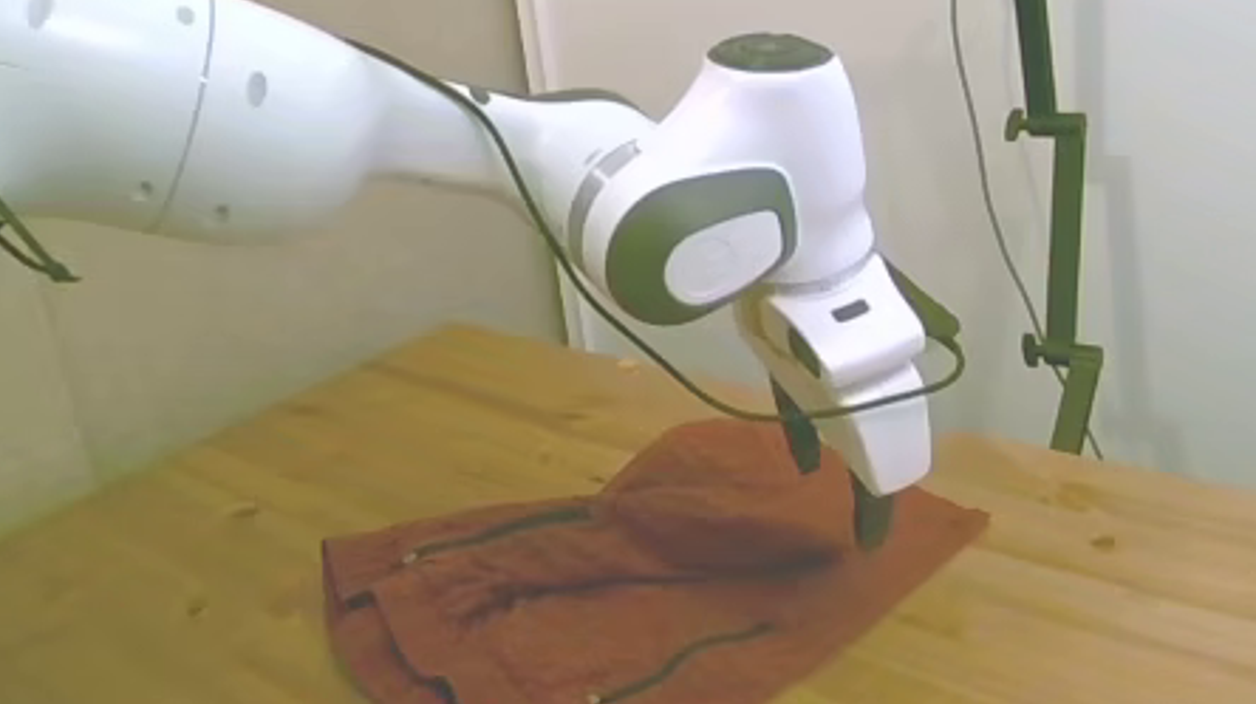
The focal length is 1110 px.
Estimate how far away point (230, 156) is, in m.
0.433
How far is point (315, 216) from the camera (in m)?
0.470
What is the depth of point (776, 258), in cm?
59.0
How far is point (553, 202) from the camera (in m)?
0.626
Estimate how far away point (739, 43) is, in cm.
61.1
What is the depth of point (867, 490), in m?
0.686
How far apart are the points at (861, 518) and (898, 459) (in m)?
0.097
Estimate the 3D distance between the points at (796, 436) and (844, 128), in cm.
27.8
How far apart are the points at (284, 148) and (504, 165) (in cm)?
20.8
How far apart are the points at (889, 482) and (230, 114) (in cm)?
41.2
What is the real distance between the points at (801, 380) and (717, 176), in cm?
19.3
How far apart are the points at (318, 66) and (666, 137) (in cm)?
20.0
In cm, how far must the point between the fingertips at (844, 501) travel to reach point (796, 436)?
5.4
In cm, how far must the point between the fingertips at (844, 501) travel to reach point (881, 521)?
5.9
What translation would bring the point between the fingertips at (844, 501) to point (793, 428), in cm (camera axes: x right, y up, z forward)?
-3.3, 4.7, 1.7
